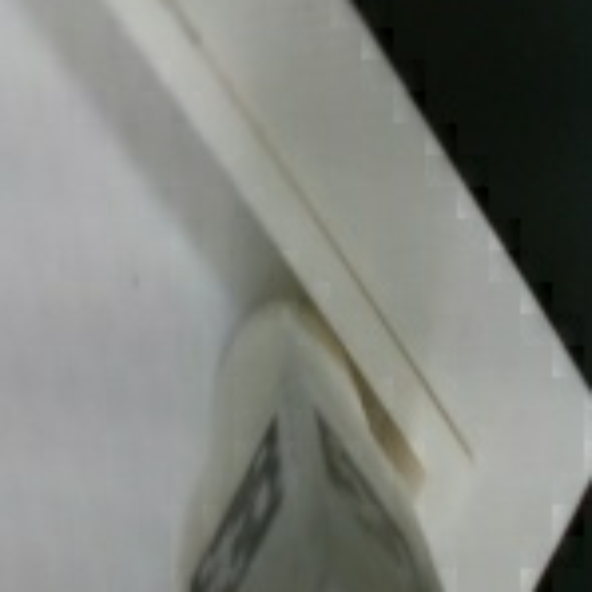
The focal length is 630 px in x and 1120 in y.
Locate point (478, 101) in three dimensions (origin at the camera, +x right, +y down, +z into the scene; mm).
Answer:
(42, -25, 144)

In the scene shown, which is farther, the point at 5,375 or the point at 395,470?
the point at 5,375

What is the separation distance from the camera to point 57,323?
0.143m

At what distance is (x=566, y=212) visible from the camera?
0.147m

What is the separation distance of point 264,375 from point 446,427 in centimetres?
3.7

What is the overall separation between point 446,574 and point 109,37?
0.095m

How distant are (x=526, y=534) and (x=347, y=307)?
46 millimetres

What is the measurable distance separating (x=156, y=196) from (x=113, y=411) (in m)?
0.030

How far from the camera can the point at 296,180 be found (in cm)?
11.6

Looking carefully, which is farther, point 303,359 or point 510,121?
point 510,121

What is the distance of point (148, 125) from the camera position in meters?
0.139

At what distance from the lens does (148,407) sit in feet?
0.479

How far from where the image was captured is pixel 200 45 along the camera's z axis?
11.2cm

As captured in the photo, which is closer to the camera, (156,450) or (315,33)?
(315,33)

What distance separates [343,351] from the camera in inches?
4.89

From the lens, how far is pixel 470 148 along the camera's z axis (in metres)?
0.145

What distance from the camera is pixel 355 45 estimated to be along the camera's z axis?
114mm

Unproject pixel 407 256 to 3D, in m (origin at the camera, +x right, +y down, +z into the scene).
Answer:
(0.021, -0.004, 0.119)

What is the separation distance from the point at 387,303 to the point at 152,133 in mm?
57

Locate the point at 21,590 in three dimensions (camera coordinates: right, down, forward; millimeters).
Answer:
(-65, 39, 149)
